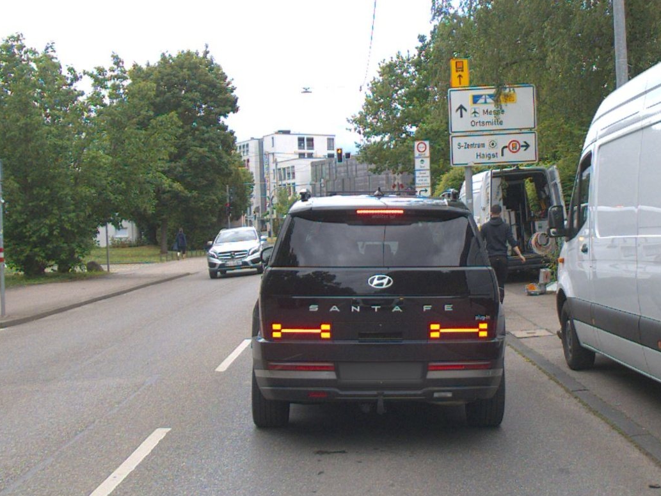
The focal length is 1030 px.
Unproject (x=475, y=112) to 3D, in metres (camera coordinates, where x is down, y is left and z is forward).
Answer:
(-2.99, -3.37, 23.74)

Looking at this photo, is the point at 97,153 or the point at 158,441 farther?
the point at 97,153

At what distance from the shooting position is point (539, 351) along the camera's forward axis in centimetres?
1210

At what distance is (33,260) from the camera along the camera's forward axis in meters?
34.2

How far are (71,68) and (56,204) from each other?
4.25m

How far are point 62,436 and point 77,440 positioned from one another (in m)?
0.19

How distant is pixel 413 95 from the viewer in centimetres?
6180

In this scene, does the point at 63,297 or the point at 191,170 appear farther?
the point at 191,170

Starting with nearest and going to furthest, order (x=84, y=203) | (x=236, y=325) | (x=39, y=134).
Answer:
1. (x=236, y=325)
2. (x=39, y=134)
3. (x=84, y=203)

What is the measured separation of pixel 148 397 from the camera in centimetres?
934

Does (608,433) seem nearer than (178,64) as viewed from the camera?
Yes

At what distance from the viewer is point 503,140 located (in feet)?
77.5

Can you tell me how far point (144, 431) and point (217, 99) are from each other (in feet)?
177

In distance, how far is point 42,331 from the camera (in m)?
17.9

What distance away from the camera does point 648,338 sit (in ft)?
24.6

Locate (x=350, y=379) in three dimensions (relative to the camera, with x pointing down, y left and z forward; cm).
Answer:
(84, -14, 701)

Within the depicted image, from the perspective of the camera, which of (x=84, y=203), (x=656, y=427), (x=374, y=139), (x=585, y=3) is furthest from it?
(x=374, y=139)

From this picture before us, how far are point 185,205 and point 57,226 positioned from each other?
2595 centimetres

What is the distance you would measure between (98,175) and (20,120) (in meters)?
2.88

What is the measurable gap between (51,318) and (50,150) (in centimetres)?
1243

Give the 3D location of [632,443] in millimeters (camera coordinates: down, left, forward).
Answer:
(1318, -2141, 7255)

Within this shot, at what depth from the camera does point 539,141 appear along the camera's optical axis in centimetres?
2672

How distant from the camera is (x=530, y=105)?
23496mm
